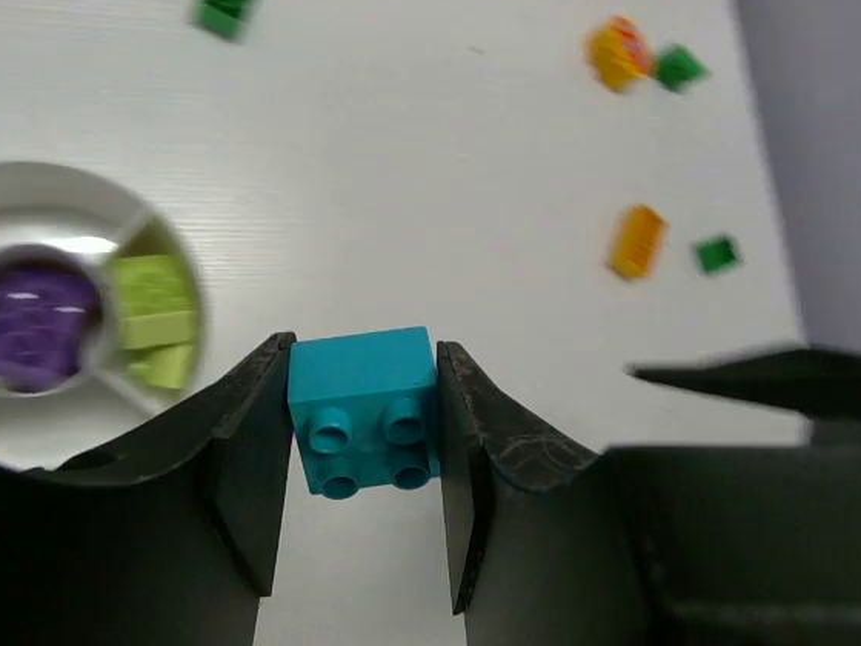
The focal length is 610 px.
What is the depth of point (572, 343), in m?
0.52
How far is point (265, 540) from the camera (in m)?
0.11
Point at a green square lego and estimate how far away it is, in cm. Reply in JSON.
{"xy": [717, 254], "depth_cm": 59.5}
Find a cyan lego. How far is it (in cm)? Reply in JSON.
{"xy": [362, 391], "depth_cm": 12.8}
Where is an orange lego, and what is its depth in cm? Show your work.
Location: (641, 226)
Edge pixels: (626, 277), (649, 208)
Size in pixels = sqrt((649 - 626)**2 + (277 - 208)**2) = 73 px
Actual size ~ 6.9 cm
Distance from the camera = focal length * actual size / size in pixels = 610 * 6.9 / 73 = 57.7 cm
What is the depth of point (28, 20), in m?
0.36
